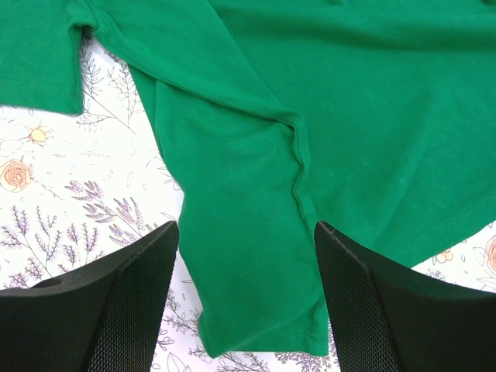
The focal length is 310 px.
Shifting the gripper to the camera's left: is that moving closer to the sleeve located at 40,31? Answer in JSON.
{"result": "yes"}

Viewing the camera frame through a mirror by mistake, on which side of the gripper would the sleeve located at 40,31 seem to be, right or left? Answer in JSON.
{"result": "right"}

